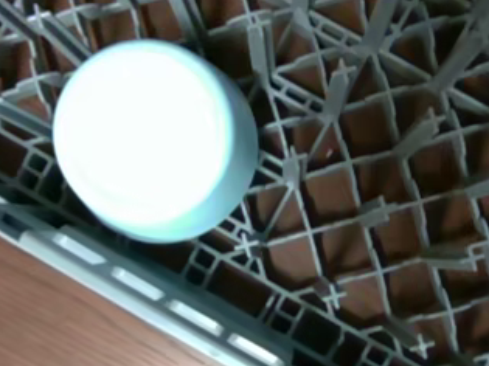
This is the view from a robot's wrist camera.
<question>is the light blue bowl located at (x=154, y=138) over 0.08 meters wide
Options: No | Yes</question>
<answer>Yes</answer>
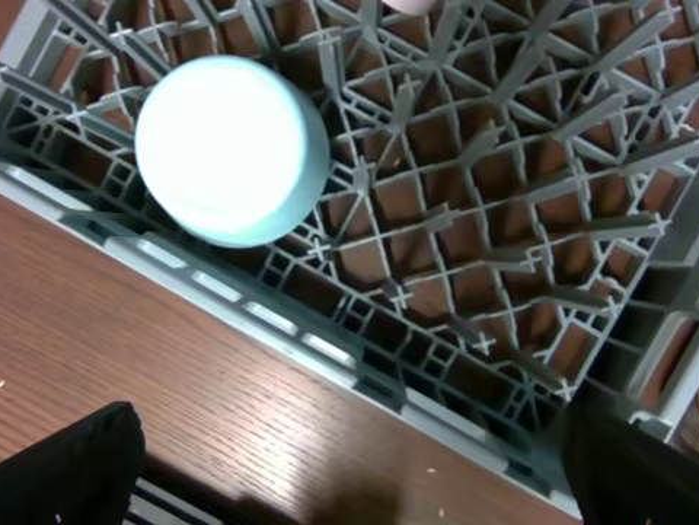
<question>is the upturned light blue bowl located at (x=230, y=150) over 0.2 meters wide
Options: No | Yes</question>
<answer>No</answer>
